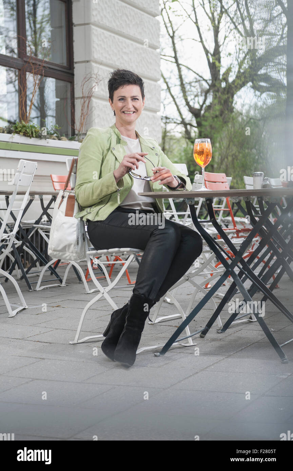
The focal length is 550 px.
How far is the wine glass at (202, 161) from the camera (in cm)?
306.6
